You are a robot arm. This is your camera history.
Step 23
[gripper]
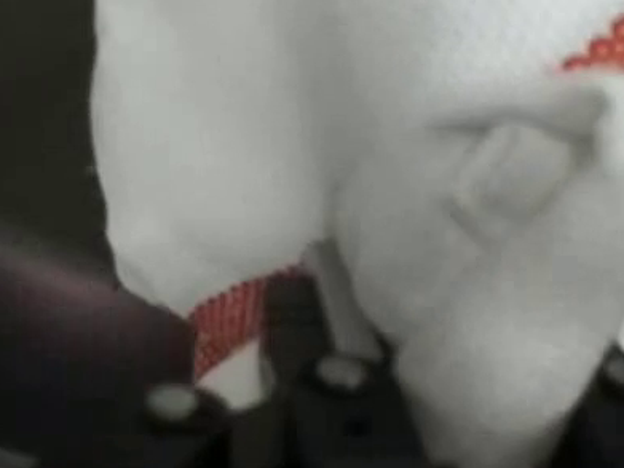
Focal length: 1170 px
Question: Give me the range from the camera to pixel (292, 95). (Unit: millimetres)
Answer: I'd say 155 millimeters.

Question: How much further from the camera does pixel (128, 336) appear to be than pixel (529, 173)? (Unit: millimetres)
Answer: My estimate is 193 millimeters.

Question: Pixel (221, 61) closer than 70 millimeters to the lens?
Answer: no

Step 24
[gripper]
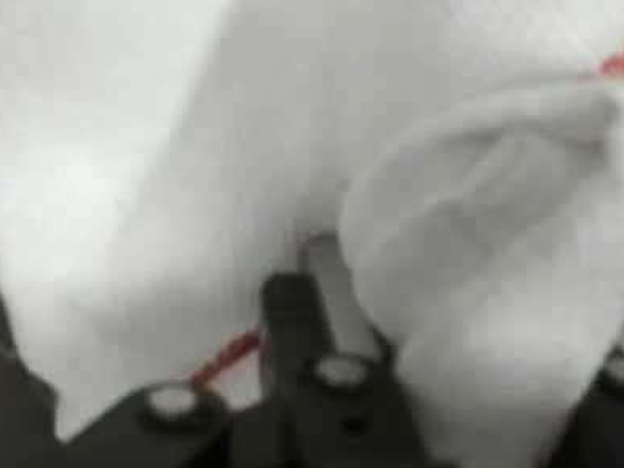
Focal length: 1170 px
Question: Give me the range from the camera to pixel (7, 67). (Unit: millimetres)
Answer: Roughly 154 millimeters from the viewpoint.

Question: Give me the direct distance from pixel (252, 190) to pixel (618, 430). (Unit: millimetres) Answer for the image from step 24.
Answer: 59 millimeters

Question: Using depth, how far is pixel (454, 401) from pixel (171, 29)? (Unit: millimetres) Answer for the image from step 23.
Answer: 63 millimeters

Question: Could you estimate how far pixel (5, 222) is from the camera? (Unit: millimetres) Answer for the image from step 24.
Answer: 161 millimeters or so.

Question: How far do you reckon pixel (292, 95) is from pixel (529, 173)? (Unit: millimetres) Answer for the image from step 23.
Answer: Just about 34 millimeters.

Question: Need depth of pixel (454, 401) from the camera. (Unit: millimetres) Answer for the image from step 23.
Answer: Roughly 131 millimeters.

